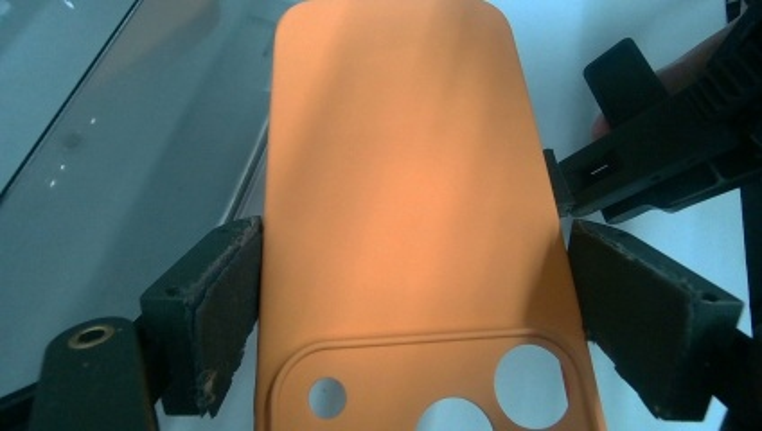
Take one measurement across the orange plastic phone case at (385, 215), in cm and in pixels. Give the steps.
Actual size ~ 6.6 cm
Edge pixels: (265, 215), (556, 215)
Size in the image = 556 - 265 = 291 px
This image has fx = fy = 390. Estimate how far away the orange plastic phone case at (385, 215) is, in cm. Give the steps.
Distance = focal length * actual size / size in the image = 390 * 6.6 / 291 = 8.8 cm
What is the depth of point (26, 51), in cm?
18.9
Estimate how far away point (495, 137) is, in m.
0.095
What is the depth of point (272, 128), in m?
0.095
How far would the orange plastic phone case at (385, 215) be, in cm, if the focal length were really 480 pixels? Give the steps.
Distance = focal length * actual size / size in the image = 480 * 6.6 / 291 = 10.9 cm
